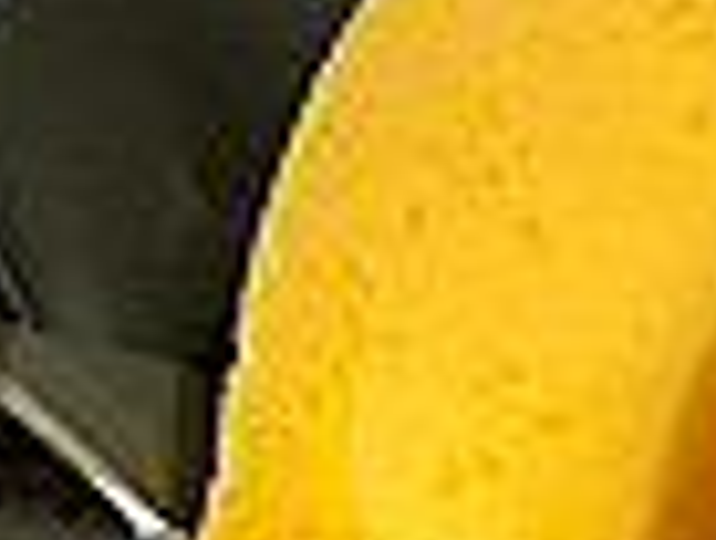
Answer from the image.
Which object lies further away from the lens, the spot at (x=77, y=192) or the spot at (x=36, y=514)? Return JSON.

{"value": "spot at (x=77, y=192)"}

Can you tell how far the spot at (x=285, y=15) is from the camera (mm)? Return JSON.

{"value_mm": 379}

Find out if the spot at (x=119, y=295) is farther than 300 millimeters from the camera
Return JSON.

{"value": true}

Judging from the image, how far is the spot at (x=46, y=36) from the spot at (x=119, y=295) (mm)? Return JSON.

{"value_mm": 144}

